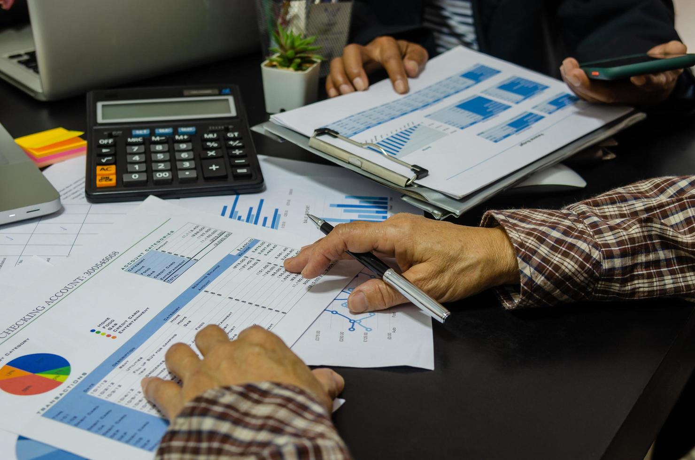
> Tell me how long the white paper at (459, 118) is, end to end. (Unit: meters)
0.327 metres
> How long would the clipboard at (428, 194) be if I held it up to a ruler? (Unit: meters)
0.326 metres
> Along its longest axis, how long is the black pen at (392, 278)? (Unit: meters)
0.122 metres
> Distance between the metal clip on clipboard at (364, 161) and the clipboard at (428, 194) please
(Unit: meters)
0.063 metres
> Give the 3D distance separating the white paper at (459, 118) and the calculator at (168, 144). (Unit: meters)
0.266 metres
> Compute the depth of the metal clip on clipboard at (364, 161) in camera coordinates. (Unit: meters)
0.732 metres
